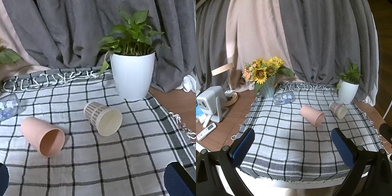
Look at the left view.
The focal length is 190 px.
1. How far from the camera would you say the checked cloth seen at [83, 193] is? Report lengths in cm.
34.5
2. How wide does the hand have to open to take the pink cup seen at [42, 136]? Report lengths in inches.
2.7
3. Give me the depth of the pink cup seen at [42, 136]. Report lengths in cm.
39.7
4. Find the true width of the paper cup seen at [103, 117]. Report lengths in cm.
6.6
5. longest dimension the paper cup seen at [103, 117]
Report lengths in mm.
98
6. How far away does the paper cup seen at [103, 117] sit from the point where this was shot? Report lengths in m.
0.448
